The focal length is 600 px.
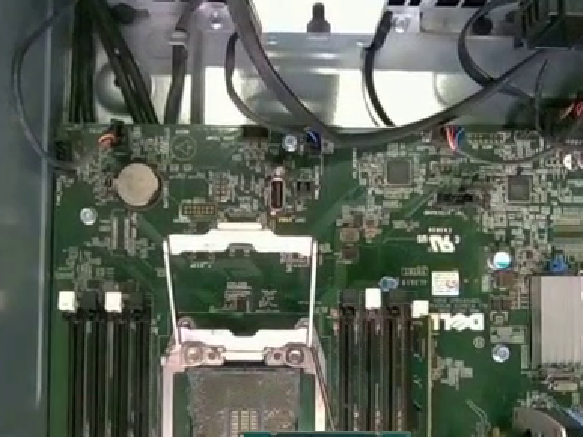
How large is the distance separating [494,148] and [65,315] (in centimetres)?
21.5

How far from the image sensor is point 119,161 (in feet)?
0.934

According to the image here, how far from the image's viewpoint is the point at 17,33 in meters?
0.250

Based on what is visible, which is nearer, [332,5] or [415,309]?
[332,5]

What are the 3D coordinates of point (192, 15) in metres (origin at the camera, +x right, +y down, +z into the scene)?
(-0.050, -0.100, 0.306)

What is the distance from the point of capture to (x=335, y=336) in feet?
0.905

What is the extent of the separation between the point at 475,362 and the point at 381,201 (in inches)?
3.46

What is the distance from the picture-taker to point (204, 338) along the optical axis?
0.876 feet

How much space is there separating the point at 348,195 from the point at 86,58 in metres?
0.147

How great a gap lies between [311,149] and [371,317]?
0.083 meters

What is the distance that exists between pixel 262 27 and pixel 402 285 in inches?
5.32

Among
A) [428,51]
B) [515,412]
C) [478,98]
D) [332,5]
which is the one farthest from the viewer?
[428,51]

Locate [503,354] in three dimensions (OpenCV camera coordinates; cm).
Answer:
(10.0, 6.4, 27.7)

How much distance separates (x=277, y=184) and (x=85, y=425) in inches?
5.61

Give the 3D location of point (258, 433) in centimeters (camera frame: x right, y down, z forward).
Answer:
(-0.8, 5.5, 14.9)

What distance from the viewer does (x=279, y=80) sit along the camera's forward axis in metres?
0.233

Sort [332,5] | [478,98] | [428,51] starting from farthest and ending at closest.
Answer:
1. [428,51]
2. [478,98]
3. [332,5]

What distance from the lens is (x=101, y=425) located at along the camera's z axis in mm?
266

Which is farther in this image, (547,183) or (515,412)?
(547,183)

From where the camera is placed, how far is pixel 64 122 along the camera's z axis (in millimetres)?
293

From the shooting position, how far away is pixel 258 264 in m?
0.281

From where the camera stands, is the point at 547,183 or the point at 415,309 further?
the point at 547,183

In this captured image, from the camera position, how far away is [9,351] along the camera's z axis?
0.236 metres
